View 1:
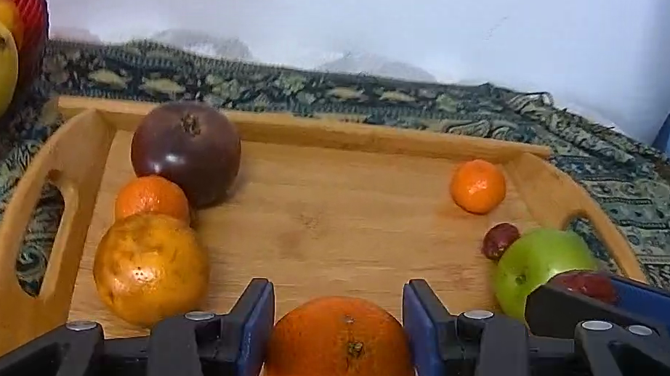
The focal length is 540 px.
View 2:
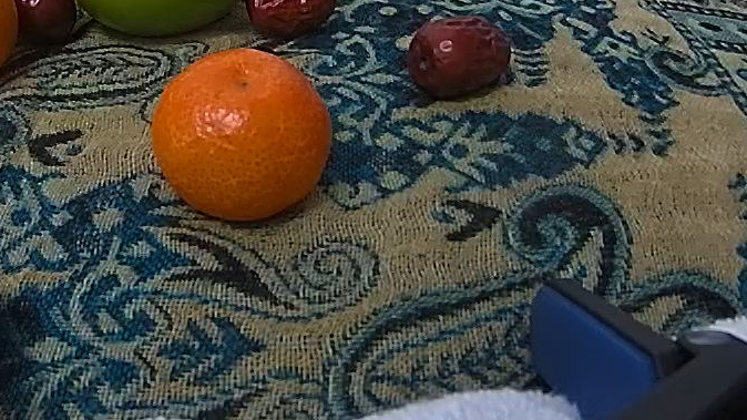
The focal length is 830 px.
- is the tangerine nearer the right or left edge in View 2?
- left
